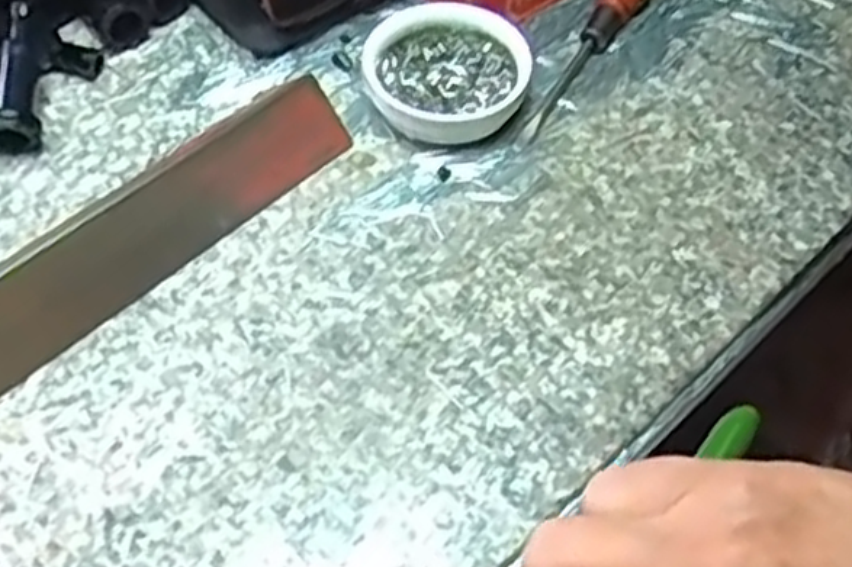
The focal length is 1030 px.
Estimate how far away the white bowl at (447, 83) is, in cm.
46.0
